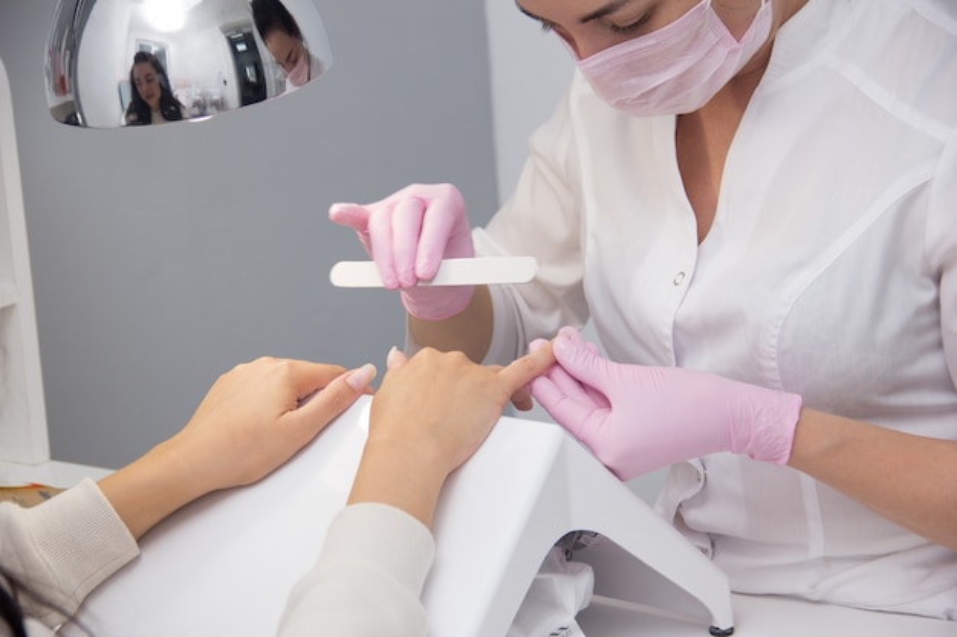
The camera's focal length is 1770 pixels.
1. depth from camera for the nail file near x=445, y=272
1.51 m
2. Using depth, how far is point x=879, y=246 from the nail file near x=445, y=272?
0.36 m
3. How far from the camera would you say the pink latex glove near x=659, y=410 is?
1.40 m
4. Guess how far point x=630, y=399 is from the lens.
1.41 m
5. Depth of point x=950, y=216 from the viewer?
1.40 m
